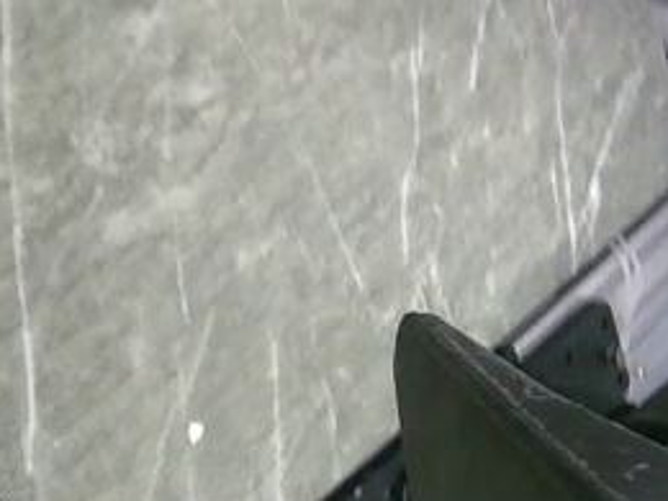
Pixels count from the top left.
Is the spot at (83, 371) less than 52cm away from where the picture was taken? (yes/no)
yes
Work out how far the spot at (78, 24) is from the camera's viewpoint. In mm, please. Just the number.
397
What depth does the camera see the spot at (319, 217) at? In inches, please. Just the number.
19.4
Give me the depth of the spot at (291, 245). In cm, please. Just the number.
48.3
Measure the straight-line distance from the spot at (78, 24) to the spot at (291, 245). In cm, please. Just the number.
14.9
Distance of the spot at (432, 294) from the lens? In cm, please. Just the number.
55.2
